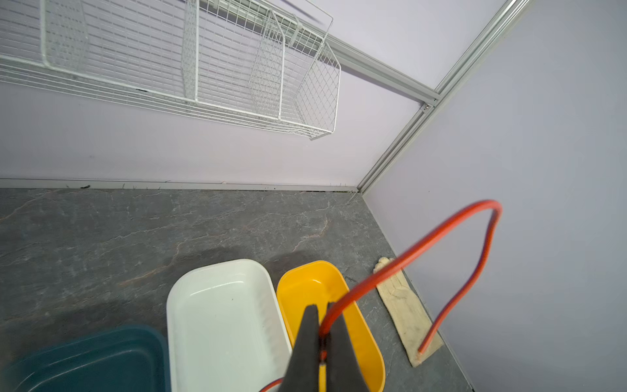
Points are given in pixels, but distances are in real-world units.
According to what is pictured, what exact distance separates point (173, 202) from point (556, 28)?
922mm

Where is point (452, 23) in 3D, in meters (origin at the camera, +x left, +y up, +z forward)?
(-0.316, 0.372, 0.517)

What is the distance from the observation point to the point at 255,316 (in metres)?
0.423

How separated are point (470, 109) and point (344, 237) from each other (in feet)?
1.613

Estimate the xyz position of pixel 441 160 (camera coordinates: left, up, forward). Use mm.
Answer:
(-381, 93, 681)

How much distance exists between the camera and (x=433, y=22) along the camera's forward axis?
1.626ft

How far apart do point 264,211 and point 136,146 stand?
11.79 inches

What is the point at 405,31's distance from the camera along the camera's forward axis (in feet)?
1.591

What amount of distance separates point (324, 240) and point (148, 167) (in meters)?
0.457

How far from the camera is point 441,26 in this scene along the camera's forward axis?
1.682ft

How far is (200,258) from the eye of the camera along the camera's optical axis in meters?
0.445

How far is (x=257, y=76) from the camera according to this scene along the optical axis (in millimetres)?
433

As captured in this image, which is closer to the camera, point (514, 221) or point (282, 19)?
point (282, 19)

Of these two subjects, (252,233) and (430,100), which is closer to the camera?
(252,233)

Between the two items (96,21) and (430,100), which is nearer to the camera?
(96,21)

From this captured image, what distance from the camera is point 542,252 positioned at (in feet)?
1.651

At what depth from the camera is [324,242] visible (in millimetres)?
625
